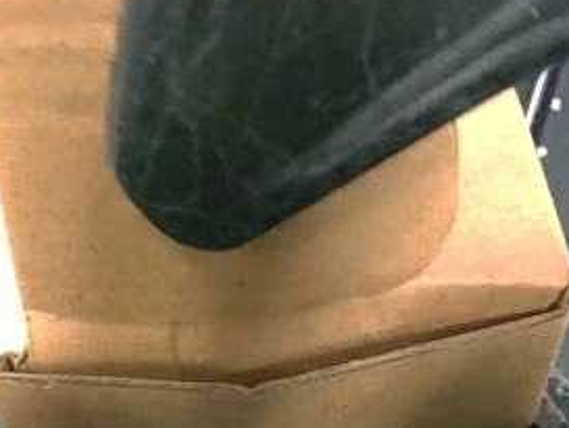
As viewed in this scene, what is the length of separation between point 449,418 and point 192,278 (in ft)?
0.112

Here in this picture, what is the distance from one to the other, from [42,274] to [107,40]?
0.92 inches

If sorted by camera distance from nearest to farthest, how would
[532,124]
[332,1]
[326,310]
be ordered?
[332,1]
[326,310]
[532,124]

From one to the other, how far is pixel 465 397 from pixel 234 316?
0.091ft

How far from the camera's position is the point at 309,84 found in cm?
5.9

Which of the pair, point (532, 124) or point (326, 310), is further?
point (532, 124)

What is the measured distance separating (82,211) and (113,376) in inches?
0.74

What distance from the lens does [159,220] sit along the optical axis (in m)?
0.066

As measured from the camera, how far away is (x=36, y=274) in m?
0.074

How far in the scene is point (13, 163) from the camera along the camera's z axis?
68 mm

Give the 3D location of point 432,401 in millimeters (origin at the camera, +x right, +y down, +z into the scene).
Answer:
(16, 20, 86)

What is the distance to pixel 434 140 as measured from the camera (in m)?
0.079

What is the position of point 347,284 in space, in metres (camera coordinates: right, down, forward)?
(0.006, 0.007, 0.078)

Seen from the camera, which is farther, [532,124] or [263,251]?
[532,124]

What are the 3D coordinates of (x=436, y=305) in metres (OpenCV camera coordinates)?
(0.015, 0.009, 0.080)

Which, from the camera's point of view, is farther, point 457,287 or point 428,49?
point 457,287

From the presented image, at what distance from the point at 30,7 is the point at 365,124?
0.026m

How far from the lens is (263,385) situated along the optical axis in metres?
0.080

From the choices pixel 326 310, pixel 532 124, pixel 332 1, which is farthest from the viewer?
pixel 532 124

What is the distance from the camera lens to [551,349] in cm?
8.4

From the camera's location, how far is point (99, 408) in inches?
3.22

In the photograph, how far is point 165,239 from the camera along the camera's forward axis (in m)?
0.072
